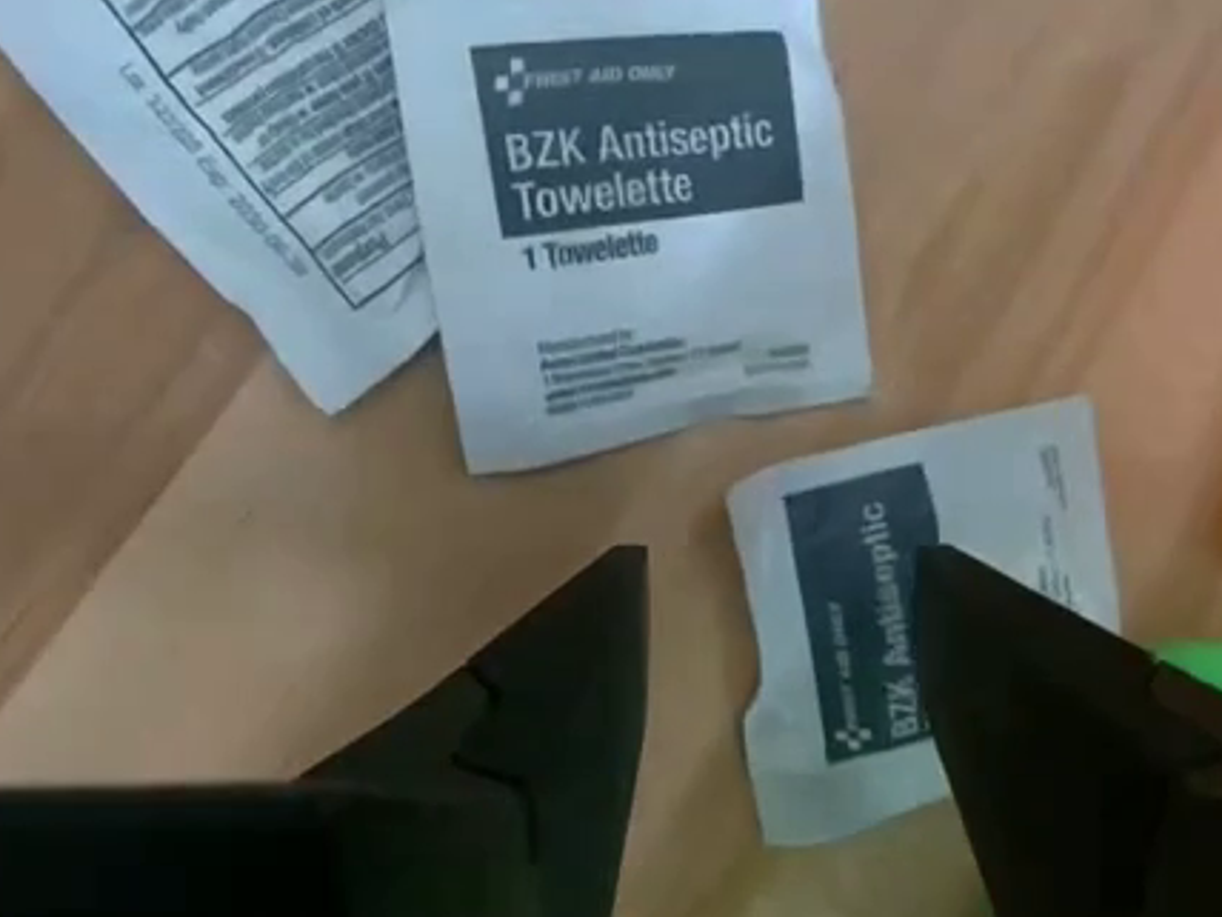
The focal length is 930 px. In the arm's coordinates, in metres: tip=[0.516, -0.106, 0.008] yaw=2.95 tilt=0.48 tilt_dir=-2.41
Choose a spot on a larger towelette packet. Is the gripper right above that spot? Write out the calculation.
Larger towelette packet: pixel (629, 207)
Going straight down, the gripper lands at: (768, 570)
Offset right in the picture ~ -0.019 m
Offset up in the picture ~ 0.044 m
Picture right, in the arm's axes = (cos(yaw), sin(yaw)) = (cos(2.95), sin(2.95)) = (-0.982, 0.190)
Picture up, in the arm's axes = (-sin(yaw), cos(yaw)) = (-0.190, -0.982)
Move = offset right * picture right + offset up * picture up = -0.019 * (-0.982, 0.190) + 0.044 * (-0.190, -0.982) = (0.010, -0.047) m
Target = tip + move = (0.516, -0.106) + (0.010, -0.047) = (0.526, -0.153) m
Distance to move = sqrt(0.010**2 + (-0.047)**2) = 0.048 m
Lined up (within 0.02 m)? 0.048 >= 0.02, so no
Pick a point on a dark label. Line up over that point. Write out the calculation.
Dark label: pixel (852, 592)
Going straight down, the gripper lands at: (768, 570)
Offset right in the picture ~ 0.012 m
Offset up in the picture ~ -0.003 m
Picture right, in the arm's axes = (cos(yaw), sin(yaw)) = (cos(2.95), sin(2.95)) = (-0.982, 0.190)
Picture up, in the arm's axes = (-sin(yaw), cos(yaw)) = (-0.190, -0.982)
Move = offset right * picture right + offset up * picture up = 0.012 * (-0.982, 0.190) + (-0.003) * (-0.190, -0.982) = (-0.011, 0.005) m
Target = tip + move = (0.516, -0.106) + (-0.011, 0.005) = (0.505, -0.101) m
Distance to move = sqrt((-0.011)**2 + 0.005**2) = 0.012 m
Lined up to begin with (within 0.02 m)? 0.012 < 0.02, so yes
